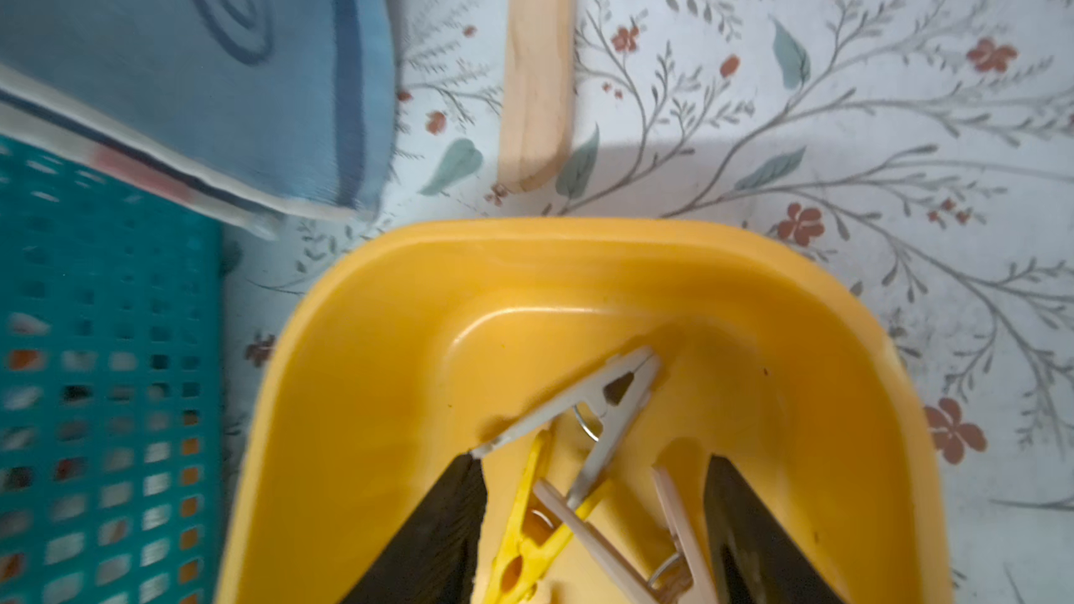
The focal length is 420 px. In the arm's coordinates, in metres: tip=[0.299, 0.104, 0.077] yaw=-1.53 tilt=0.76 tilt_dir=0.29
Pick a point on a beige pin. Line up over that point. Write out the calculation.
Beige pin: at (580, 396)
Spot straight below the gripper: (631, 440)
Offset right in the image: about -0.015 m
Offset up in the image: about 0.015 m
Image right, in the arm's axes = (cos(yaw), sin(yaw)) = (cos(-1.53), sin(-1.53)) = (0.041, -0.999)
Image up, in the arm's axes = (-sin(yaw), cos(yaw)) = (0.999, 0.041)
Move = offset right * image right + offset up * image up = -0.015 * (0.041, -0.999) + 0.015 * (0.999, 0.041) = (0.014, 0.016) m
Goal = tip + move = (0.299, 0.104) + (0.014, 0.016) = (0.313, 0.120) m
Distance to move = sqrt(0.014^2 + 0.016^2) = 0.021 m
Already lined up (within 0.02 m)? 0.021 >= 0.02, so no
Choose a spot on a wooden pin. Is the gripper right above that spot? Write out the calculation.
Wooden pin: at (683, 532)
Spot straight below the gripper: (631, 440)
Offset right in the image: about 0.017 m
Offset up in the image: about -0.023 m
Image right, in the arm's axes = (cos(yaw), sin(yaw)) = (cos(-1.53), sin(-1.53)) = (0.041, -0.999)
Image up, in the arm's axes = (-sin(yaw), cos(yaw)) = (0.999, 0.041)
Move = offset right * image right + offset up * image up = 0.017 * (0.041, -0.999) + (-0.023) * (0.999, 0.041) = (-0.022, -0.018) m
Goal = tip + move = (0.299, 0.104) + (-0.022, -0.018) = (0.277, 0.086) m
Distance to move = sqrt((-0.022)^2 + (-0.018)^2) = 0.028 m
Lined up (within 0.02 m)? 0.028 >= 0.02, so no
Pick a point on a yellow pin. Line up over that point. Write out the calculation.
Yellow pin: at (518, 551)
Spot straight below the gripper: (631, 440)
Offset right in the image: about -0.037 m
Offset up in the image: about -0.033 m
Image right, in the arm's axes = (cos(yaw), sin(yaw)) = (cos(-1.53), sin(-1.53)) = (0.041, -0.999)
Image up, in the arm's axes = (-sin(yaw), cos(yaw)) = (0.999, 0.041)
Move = offset right * image right + offset up * image up = -0.037 * (0.041, -0.999) + (-0.033) * (0.999, 0.041) = (-0.034, 0.036) m
Goal = tip + move = (0.299, 0.104) + (-0.034, 0.036) = (0.265, 0.140) m
Distance to move = sqrt((-0.034)^2 + 0.036^2) = 0.050 m
Already lined up (within 0.02 m)? 0.050 >= 0.02, so no
